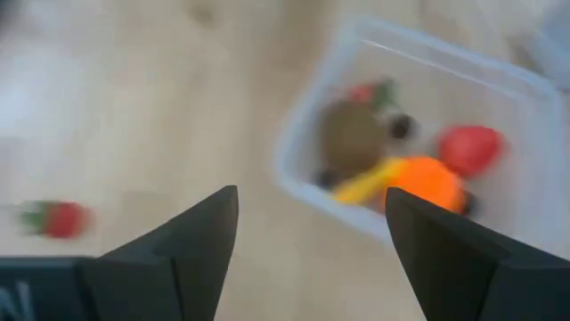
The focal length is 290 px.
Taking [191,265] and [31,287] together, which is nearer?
[31,287]

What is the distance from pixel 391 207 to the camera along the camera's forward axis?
0.336 ft

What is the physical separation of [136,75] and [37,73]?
0.105 m

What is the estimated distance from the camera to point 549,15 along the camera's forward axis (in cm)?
29.2

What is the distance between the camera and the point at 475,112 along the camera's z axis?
0.319 metres

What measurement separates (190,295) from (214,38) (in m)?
0.327

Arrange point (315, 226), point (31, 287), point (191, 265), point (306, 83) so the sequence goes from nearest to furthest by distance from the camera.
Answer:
point (31, 287) < point (191, 265) < point (315, 226) < point (306, 83)

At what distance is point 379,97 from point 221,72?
17.3 cm

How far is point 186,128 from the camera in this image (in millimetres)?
285

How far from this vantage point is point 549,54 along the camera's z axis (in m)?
0.299

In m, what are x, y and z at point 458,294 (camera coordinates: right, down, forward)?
(0.042, 0.033, 0.069)

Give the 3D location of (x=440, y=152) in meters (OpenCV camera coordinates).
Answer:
(0.132, -0.005, 0.244)

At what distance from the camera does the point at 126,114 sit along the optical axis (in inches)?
11.42

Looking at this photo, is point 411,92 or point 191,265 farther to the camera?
point 411,92

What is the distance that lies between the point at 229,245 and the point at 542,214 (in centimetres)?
29.9

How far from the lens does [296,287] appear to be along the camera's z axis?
214mm

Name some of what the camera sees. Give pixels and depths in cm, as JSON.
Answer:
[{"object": "strawberry", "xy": [54, 218], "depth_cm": 22.6}]

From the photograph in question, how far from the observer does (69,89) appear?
299 mm
